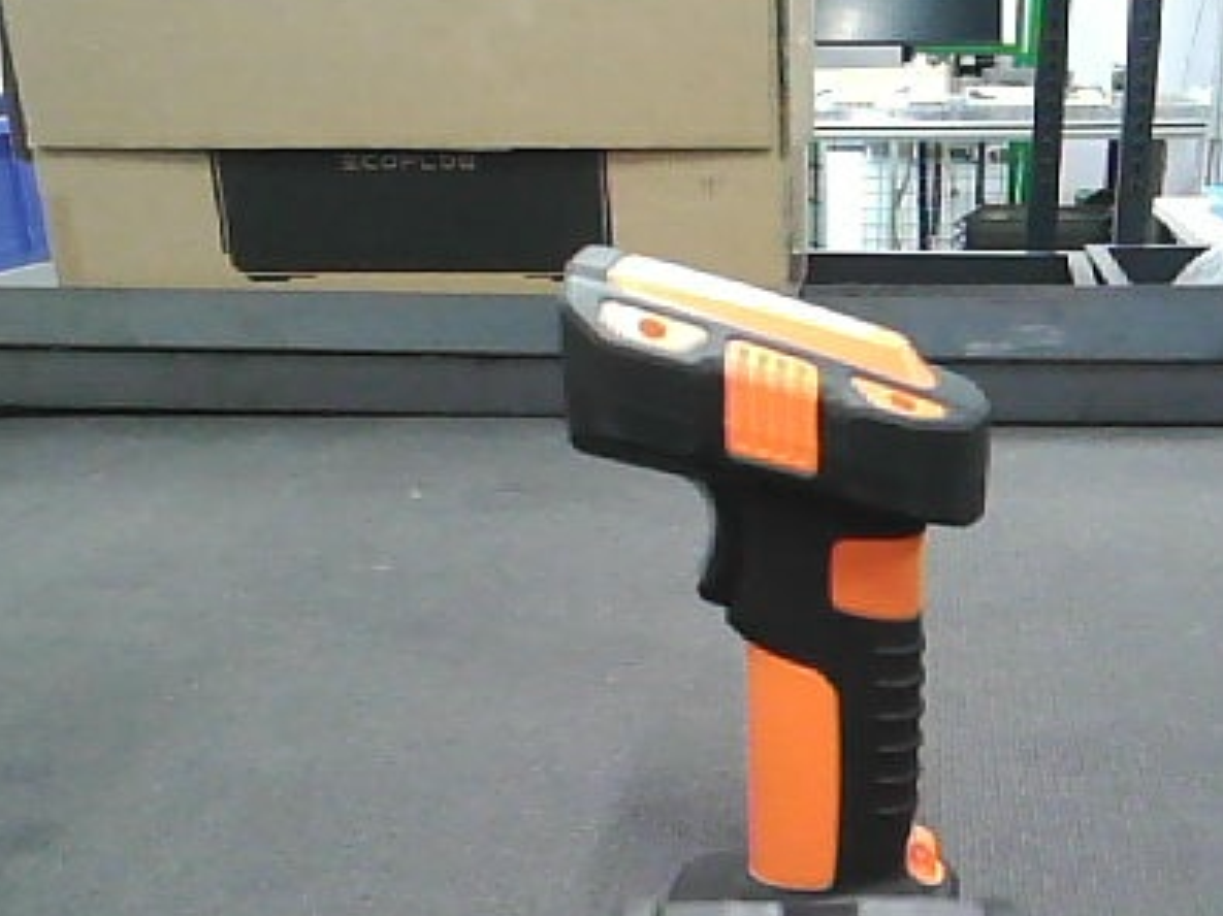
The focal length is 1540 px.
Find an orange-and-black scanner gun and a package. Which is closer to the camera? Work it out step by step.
Orange-and-black scanner gun: pixel (828, 444), depth: about 34.1 cm
Package: pixel (435, 103), depth: about 94.7 cm
Compare the depths: 34.1 < 94.7
Closer: orange-and-black scanner gun
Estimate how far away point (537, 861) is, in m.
0.465
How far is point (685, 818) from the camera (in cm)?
48.9
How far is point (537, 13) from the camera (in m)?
0.928
